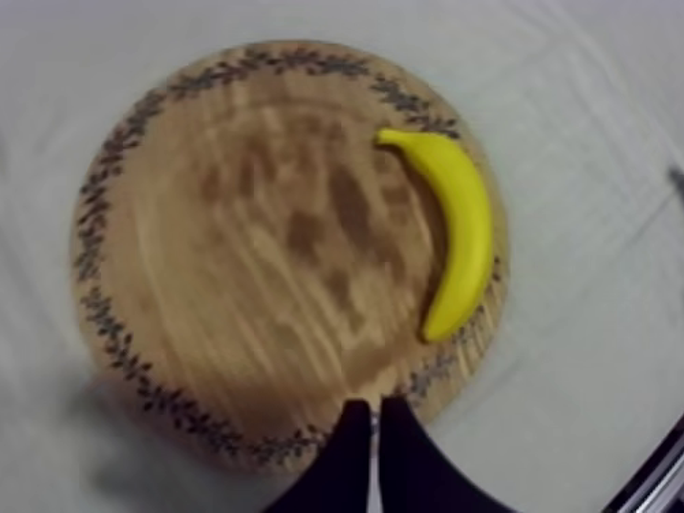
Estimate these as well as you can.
Find out if the surface at 467,82 is farther than 40 inches from the camera
Options: No | Yes
-> No
Find out if the surface at 291,97 is farther than 40 inches from the camera
Options: No | Yes
-> No
Find out if the surface at 325,396 is farther than 8.7 inches from the camera
Options: No | Yes
-> Yes
Find out if the surface at 67,190 is farther than 30 inches from the camera
Options: Yes | No
-> No
Find out if the surface at 515,332 is farther than 6.3 inches from the camera
Options: Yes | No
-> Yes
Find out if the surface at 522,250 is farther than 20 inches from the camera
Options: No | Yes
-> No
Quick one: depth of the surface at 83,208?
Options: 27 inches | 50 inches | 15 inches
-> 15 inches
